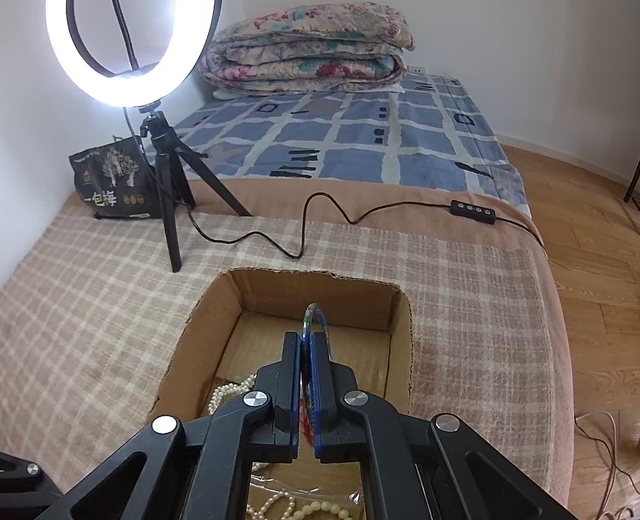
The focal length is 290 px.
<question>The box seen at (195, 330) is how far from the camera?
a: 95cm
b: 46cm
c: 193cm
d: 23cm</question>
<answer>d</answer>
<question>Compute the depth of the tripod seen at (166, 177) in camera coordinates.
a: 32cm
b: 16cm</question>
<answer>a</answer>
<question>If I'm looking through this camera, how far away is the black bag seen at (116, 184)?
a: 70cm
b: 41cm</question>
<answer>b</answer>
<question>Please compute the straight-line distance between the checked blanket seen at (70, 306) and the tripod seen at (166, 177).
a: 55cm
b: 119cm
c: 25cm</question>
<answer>c</answer>
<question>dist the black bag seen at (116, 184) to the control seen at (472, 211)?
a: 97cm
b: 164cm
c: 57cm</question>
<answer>c</answer>
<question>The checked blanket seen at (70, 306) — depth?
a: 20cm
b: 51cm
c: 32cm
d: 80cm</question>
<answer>c</answer>
